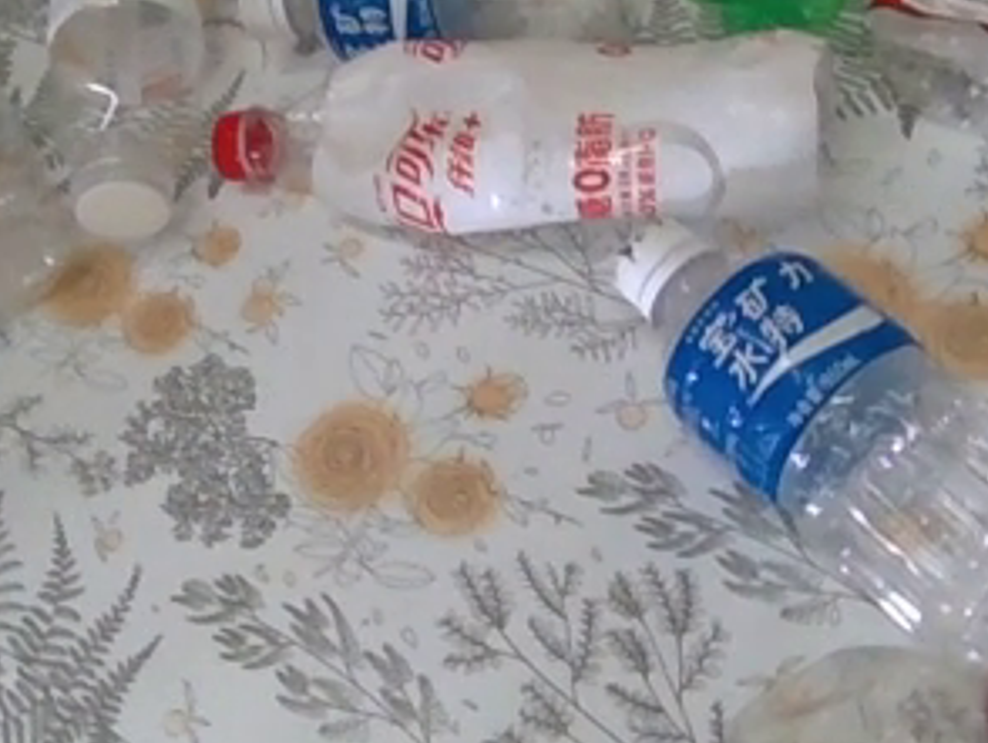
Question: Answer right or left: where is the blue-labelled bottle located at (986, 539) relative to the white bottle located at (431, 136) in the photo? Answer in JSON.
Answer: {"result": "right"}

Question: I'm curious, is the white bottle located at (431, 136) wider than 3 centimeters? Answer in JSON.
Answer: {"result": true}

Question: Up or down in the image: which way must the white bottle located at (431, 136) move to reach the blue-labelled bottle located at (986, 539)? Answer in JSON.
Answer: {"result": "down"}

